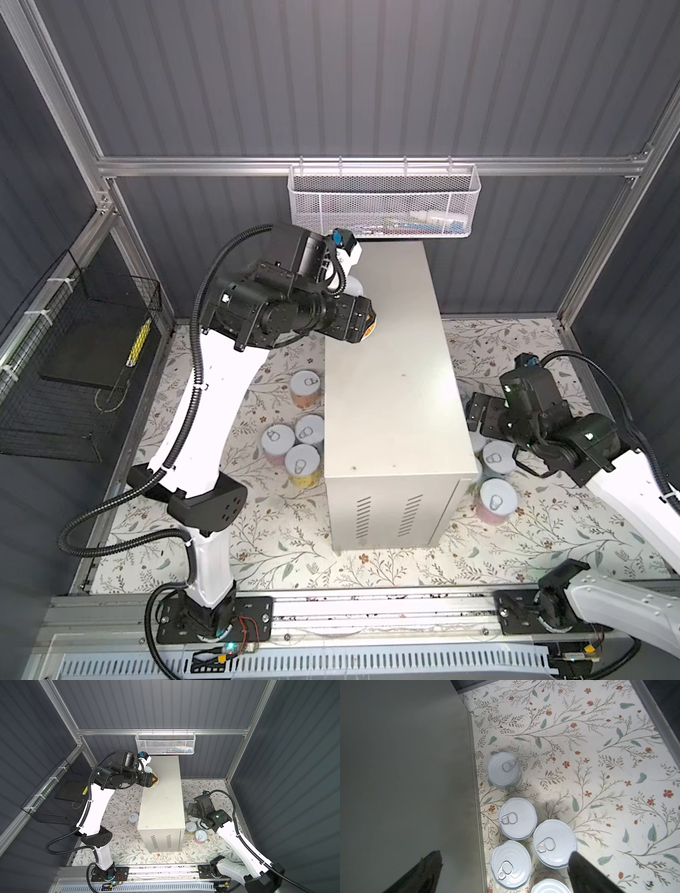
**Question:** In this photo, does the spot at (455, 843) lie less than 10 centimeters from the point the shot was taken from? (yes/no)
**Answer:** no

**Question:** In this photo, does the floral mat at (607, 771) lie less than 17 centimeters from the point the shot was taken from? (yes/no)
**Answer:** no

**Question:** In this photo, does the spot at (510, 769) lie less than 70 centimeters from the point the shot was taken from? (yes/no)
**Answer:** yes

**Question:** In this photo, does the spot at (545, 725) lie less than 80 centimeters from the point the shot was taken from? (yes/no)
**Answer:** yes

**Question:** In this photo, does the spot at (401, 865) lie less than 20 centimeters from the point the shot was taken from? (yes/no)
**Answer:** yes

**Question:** In this photo, does the spot at (577, 837) lie less than 20 centimeters from the point the shot was taken from? (yes/no)
**Answer:** no

**Question:** Camera-to-spot at (575, 685) range? Use centimeters.
**Answer:** About 37.8 centimeters.

